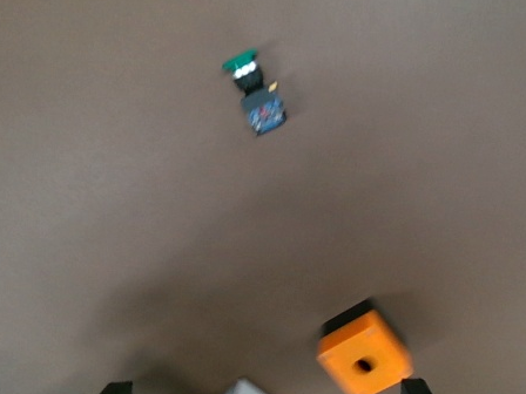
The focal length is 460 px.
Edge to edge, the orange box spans 8.6 cm.
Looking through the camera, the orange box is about 51.6 cm away.
